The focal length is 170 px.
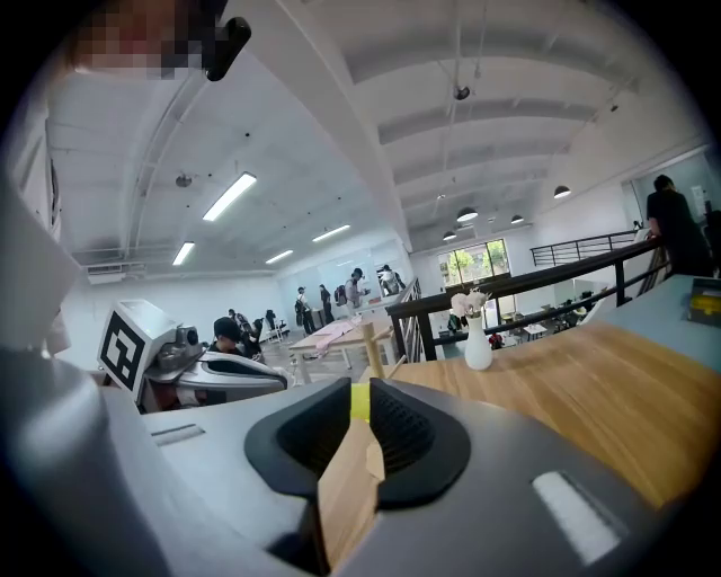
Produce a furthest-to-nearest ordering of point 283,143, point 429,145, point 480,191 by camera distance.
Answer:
1. point 480,191
2. point 429,145
3. point 283,143

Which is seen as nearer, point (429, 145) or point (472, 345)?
point (472, 345)

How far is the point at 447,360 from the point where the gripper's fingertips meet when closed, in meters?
0.73

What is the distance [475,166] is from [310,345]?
5362mm

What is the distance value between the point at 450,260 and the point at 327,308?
501.4 cm

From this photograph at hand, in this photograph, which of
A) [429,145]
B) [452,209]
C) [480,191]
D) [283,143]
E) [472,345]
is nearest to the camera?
[472,345]

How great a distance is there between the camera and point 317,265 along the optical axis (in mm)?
5945

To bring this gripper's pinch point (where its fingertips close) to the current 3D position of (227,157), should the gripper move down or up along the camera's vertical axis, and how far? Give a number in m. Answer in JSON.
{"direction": "up", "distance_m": 2.193}

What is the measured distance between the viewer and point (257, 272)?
5886 mm

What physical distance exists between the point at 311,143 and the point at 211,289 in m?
5.08

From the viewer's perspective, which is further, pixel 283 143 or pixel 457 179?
pixel 457 179

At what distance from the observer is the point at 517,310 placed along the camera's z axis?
5.77 m

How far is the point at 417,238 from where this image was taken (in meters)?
6.47

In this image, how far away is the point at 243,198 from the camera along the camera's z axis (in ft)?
9.99

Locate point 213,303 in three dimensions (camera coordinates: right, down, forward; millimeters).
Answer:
(-4599, 361, 4407)

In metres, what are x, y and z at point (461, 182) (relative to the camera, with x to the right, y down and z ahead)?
(3.011, -3.252, 4.052)

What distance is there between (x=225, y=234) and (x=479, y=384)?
5.98 meters

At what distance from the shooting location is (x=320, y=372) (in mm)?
2655

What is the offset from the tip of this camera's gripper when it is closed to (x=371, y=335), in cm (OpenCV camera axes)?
(2.8, 2.1, 18.0)

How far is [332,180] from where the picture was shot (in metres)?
3.47

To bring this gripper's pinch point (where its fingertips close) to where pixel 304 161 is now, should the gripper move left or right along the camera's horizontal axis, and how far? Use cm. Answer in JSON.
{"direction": "left", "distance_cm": 101.1}

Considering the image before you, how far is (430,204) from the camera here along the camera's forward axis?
509.2 cm

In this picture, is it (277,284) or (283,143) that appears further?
(277,284)

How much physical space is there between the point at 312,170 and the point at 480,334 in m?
3.85

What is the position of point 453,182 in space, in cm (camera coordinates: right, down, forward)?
(270.3, -316.4, 400.8)

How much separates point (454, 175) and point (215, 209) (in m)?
5.36

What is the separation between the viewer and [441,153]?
3072 millimetres
